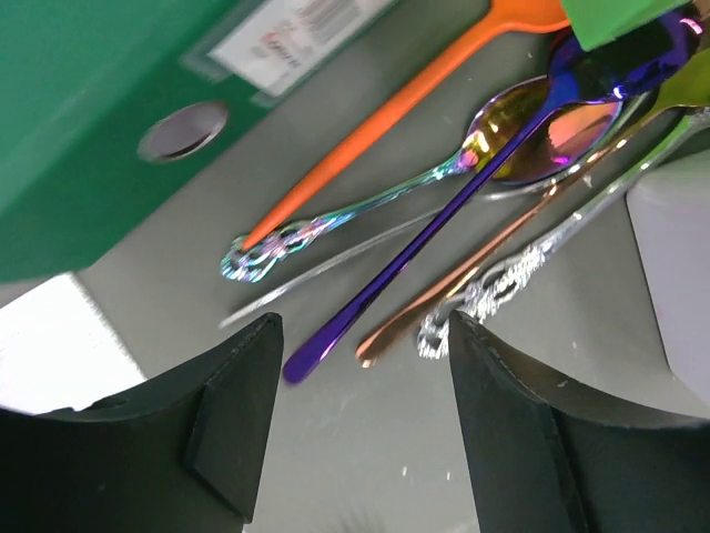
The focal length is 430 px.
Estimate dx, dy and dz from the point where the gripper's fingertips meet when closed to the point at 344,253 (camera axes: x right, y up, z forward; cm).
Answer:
(-0.8, 2.5, 3.7)

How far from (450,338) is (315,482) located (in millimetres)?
125

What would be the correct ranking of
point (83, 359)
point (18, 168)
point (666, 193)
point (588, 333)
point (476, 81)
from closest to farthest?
point (18, 168)
point (666, 193)
point (476, 81)
point (588, 333)
point (83, 359)

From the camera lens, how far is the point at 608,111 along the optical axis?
0.15 meters

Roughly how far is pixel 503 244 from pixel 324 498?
15.5cm

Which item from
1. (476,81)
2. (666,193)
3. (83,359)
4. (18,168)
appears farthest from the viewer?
(83,359)

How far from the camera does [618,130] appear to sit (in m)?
0.16

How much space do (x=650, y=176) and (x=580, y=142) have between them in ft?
0.11

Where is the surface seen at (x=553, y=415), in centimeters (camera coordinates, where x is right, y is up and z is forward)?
(3.0, -2.3, 6.7)

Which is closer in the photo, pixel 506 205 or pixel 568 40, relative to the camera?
pixel 568 40

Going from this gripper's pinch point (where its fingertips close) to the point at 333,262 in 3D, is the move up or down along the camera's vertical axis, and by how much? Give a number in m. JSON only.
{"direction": "up", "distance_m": 0.021}

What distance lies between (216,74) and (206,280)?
0.10 m

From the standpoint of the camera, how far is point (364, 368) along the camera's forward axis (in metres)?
0.20

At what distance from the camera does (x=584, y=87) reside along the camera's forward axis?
14.6 cm

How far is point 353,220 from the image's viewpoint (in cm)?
18.3

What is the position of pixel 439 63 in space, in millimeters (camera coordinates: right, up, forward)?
(29, 75, 158)

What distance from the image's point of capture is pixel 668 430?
4.2 cm

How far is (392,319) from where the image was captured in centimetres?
19.2

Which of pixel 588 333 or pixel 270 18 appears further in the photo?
pixel 588 333

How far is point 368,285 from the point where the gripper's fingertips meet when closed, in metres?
0.04

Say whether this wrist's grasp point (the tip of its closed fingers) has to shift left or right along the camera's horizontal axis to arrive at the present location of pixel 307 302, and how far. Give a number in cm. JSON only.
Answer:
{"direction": "left", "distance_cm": 2.5}

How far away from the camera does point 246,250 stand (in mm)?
190

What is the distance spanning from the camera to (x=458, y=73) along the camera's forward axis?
0.16m

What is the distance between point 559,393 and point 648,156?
0.414 feet

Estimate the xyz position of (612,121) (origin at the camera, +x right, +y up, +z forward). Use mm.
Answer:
(88, 51, 149)

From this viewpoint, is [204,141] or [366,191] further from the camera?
[366,191]

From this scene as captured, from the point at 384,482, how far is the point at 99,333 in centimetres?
15.9
